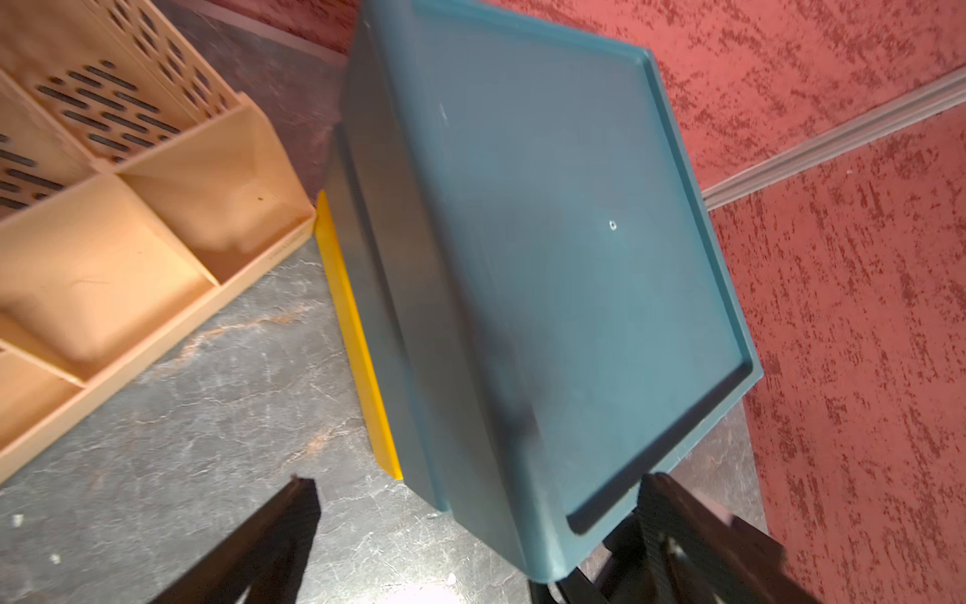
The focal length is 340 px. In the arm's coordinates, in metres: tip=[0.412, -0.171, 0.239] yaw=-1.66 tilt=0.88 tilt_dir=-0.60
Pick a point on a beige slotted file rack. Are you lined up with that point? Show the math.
Beige slotted file rack: pixel (131, 224)
Where the gripper would land if lowered straight down: (341, 430)
Gap right in the picture ≈ -0.145 m
Gap up in the picture ≈ 0.125 m
Picture right, in the arm's axes = (cos(yaw), sin(yaw)) = (cos(-1.66), sin(-1.66)) = (-0.089, -0.996)
Picture up, in the arm's axes = (-sin(yaw), cos(yaw)) = (0.996, -0.089)
Move = gap right × picture right + gap up × picture up = -0.145 × (-0.089, -0.996) + 0.125 × (0.996, -0.089) = (0.137, 0.133) m
Target = tip + move = (0.412, -0.171) + (0.137, 0.133) = (0.549, -0.038) m
Length of the move = √(0.137² + 0.133²) = 0.191 m
Lined up (within 0.02 m)? 0.191 ≥ 0.02, so no
